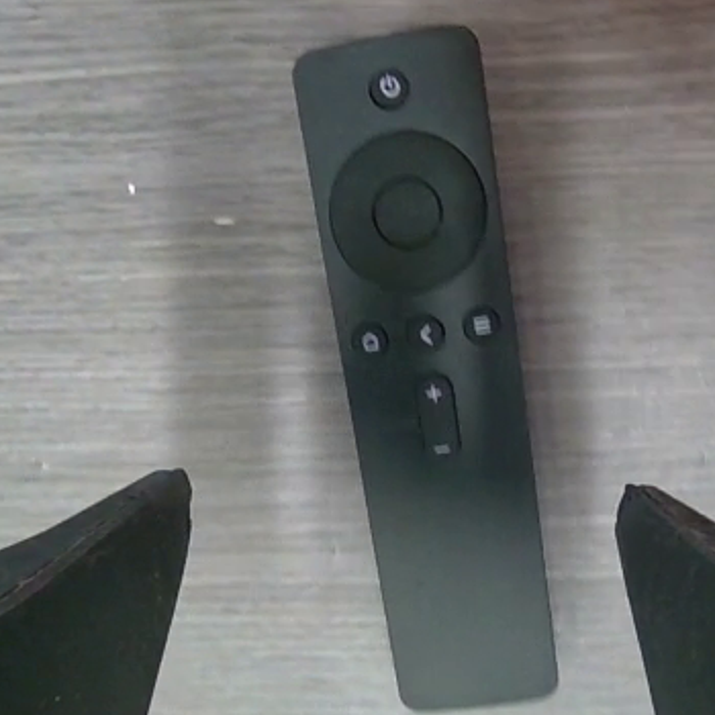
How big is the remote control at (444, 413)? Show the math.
Real size ≈ 15.1 cm
Endpoints: (381, 37), (493, 704)
Size in pixels = √((493 − 381)² + (704 − 37)²) = 676 px
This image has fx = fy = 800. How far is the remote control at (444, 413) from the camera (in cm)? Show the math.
Distance from the camera = focal length × real size ÷ size in pixels = 800 × 15.1 ÷ 676 = 17.9 cm
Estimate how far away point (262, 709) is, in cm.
20.6
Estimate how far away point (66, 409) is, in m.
0.189
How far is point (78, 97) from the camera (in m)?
0.173
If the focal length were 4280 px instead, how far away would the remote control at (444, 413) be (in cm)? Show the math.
Distance from the camera = focal length × real size ÷ size in pixels = 4280 × 15.1 ÷ 676 = 95.6 cm
